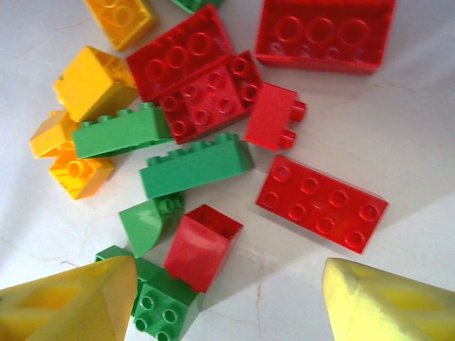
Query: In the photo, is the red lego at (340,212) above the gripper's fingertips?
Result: yes
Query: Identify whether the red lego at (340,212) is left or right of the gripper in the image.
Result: right
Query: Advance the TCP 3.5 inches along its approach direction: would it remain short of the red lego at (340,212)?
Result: no
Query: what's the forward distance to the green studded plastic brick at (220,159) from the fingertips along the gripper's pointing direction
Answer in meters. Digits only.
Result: 0.071
